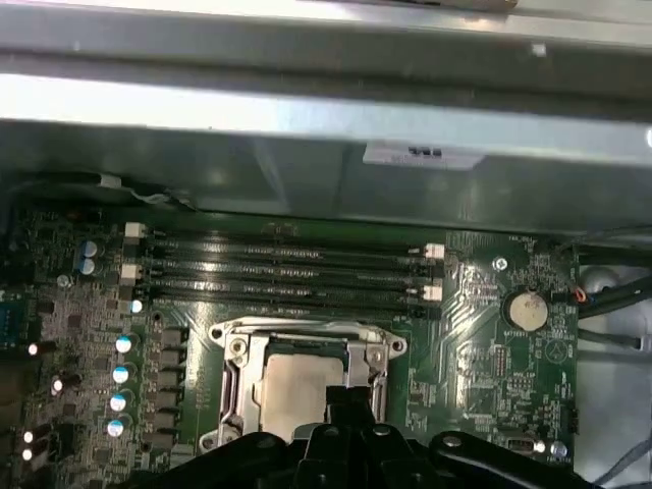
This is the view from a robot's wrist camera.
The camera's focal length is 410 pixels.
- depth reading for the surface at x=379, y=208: 0.17 meters
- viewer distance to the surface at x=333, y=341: 0.21 meters
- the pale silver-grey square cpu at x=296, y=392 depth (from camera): 0.20 meters
